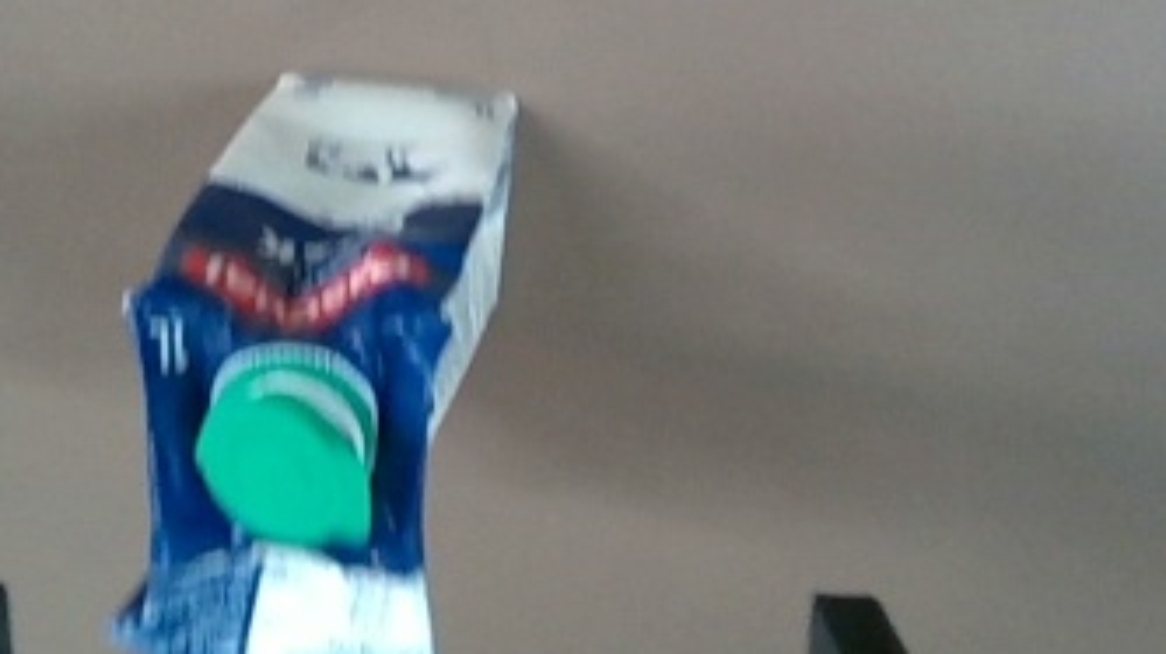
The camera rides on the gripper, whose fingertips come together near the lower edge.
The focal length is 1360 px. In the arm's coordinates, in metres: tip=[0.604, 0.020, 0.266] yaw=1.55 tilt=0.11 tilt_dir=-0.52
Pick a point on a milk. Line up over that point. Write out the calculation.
Milk: at (316, 379)
Where the gripper would land: (498, 232)
Gap right in the picture ≈ -0.029 m
Gap up in the picture ≈ -0.004 m
Picture right, in the arm's axes = (cos(yaw), sin(yaw)) = (cos(1.55), sin(1.55)) = (0.021, 1.000)
Picture up, in the arm's axes = (-sin(yaw), cos(yaw)) = (-1.000, 0.021)
Move = gap right × picture right + gap up × picture up = -0.029 × (0.021, 1.000) + (-0.004) × (-1.000, 0.021) = (0.003, -0.029) m
Goal = tip + move = (0.604, 0.020) + (0.003, -0.029) = (0.607, -0.009) m
Length of the move = √(0.003² + (-0.029)²) = 0.029 m
Lined up to begin with (within 0.02 m)? 0.029 ≥ 0.02, so no
